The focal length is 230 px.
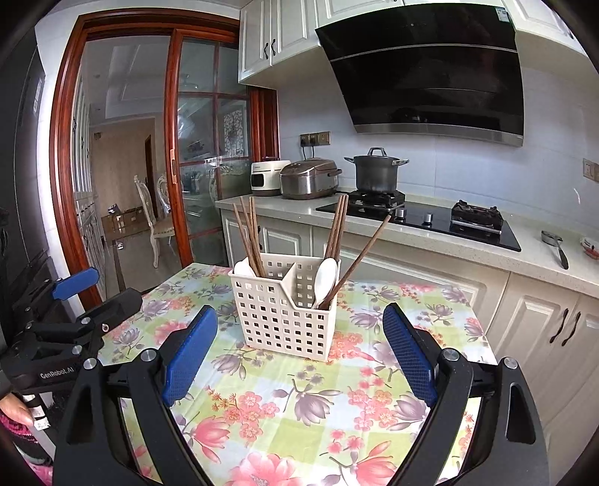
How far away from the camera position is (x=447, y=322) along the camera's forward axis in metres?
0.389

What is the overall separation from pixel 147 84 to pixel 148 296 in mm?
4395

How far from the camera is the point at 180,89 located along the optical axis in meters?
1.116

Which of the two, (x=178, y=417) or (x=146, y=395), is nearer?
(x=146, y=395)

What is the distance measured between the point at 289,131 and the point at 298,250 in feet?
3.426

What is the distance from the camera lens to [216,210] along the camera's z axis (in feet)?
5.279

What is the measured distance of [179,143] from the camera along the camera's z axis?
4.111ft

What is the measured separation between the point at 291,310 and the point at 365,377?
156mm

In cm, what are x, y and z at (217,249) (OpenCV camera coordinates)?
(-63.2, 1.4, 168.3)

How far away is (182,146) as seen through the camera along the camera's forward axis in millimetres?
1279

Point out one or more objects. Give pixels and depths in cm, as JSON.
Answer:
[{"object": "cream perforated utensil caddy", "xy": [283, 314], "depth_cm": 31.6}, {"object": "floral tablecloth", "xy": [285, 404], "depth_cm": 26.2}, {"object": "white spoon", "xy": [324, 280], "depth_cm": 32.0}]

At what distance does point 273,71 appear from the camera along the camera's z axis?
1.140 meters

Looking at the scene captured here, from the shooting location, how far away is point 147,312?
450 millimetres

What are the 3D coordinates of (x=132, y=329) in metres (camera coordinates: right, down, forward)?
(-0.373, 0.181, 0.388)

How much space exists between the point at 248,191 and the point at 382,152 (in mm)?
1185

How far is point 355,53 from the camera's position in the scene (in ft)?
2.508

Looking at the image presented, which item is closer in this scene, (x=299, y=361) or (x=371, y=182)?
(x=299, y=361)

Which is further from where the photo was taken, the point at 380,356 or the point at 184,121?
the point at 184,121
